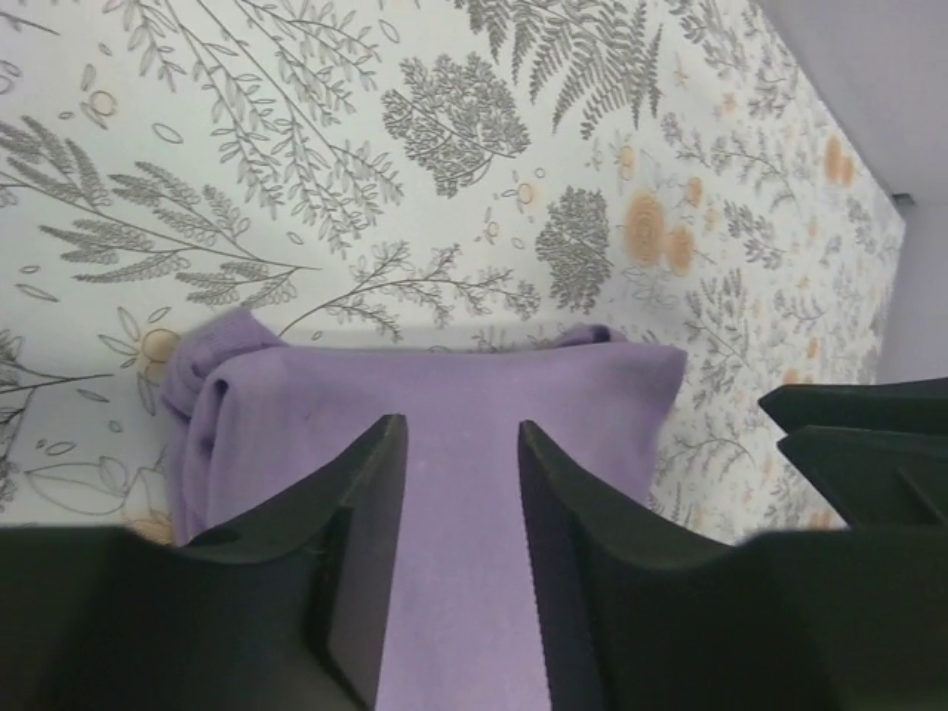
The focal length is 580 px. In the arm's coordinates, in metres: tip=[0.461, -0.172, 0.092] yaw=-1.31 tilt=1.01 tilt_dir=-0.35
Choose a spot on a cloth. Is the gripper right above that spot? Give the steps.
Cloth: at (264, 408)
Going straight down, the gripper lands at: (343, 401)
Error right in the picture ≈ -0.027 m
Error up in the picture ≈ 0.001 m
Picture right, in the arm's axes = (cos(yaw), sin(yaw)) = (cos(-1.31), sin(-1.31)) = (0.258, -0.966)
Picture up, in the arm's axes = (-sin(yaw), cos(yaw)) = (0.966, 0.258)
Move = error right · picture right + error up · picture up = -0.027 · (0.258, -0.966) + 0.001 · (0.966, 0.258) = (-0.006, 0.026) m
New position = tip + move = (0.461, -0.172) + (-0.006, 0.026) = (0.455, -0.146) m
Distance to move = √((-0.006)² + 0.026²) = 0.027 m
Lined up (within 0.02 m)? 0.027 ≥ 0.02, so no
